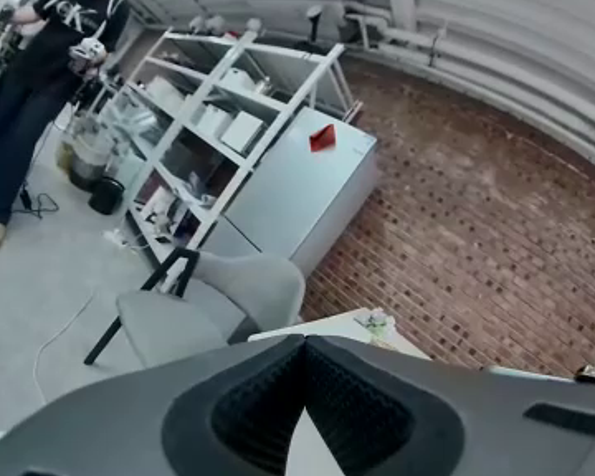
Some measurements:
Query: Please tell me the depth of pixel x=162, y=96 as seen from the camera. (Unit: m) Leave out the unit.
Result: 2.20
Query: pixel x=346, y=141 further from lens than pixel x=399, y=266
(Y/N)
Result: N.
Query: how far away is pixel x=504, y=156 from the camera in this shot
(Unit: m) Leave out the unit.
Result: 1.45
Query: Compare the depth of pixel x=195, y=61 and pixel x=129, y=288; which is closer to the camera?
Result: pixel x=129, y=288
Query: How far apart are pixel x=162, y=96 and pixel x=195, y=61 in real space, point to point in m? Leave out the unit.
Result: 1.22
